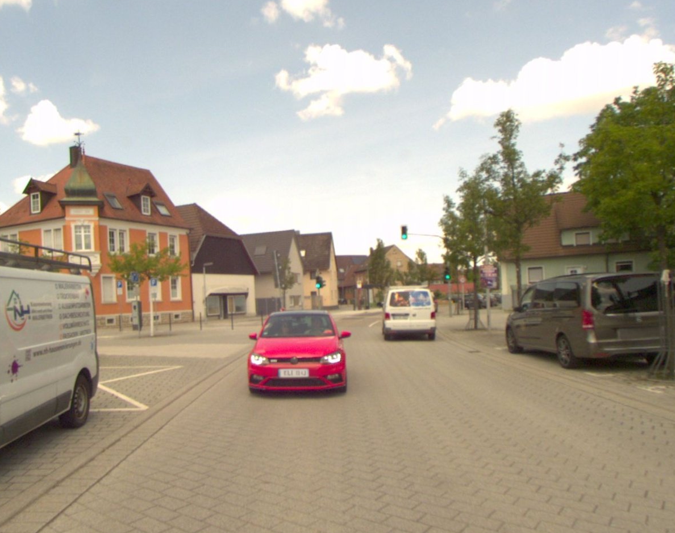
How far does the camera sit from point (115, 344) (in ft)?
68.4

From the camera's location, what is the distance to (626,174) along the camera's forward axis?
9.29 metres

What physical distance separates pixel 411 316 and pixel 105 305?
23.6 meters

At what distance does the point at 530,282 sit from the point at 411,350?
103ft

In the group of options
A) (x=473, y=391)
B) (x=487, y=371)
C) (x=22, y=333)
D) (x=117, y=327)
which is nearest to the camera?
(x=22, y=333)

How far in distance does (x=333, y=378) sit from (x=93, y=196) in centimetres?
2942

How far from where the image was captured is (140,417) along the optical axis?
23.3 ft

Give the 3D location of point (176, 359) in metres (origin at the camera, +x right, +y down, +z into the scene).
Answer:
(-4.80, 2.72, 14.56)

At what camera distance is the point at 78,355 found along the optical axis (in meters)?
5.92

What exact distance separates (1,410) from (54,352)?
3.91 feet

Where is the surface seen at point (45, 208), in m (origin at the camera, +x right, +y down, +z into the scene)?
(-20.49, -4.03, 34.00)

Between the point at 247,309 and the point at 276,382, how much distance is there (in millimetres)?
39419

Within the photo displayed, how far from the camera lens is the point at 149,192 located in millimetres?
38277

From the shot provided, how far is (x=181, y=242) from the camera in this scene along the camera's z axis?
40309 millimetres

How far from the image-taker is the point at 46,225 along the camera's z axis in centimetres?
3294

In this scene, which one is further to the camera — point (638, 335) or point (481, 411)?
point (638, 335)

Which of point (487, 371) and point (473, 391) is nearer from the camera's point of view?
point (473, 391)

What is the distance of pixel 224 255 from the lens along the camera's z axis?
45052 mm

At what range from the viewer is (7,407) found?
422 cm

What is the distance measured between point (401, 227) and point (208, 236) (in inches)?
663

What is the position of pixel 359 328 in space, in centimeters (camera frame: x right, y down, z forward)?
(99, 342, 2863)

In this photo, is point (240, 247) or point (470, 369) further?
point (240, 247)

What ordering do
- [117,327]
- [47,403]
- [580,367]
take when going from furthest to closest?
[117,327]
[580,367]
[47,403]
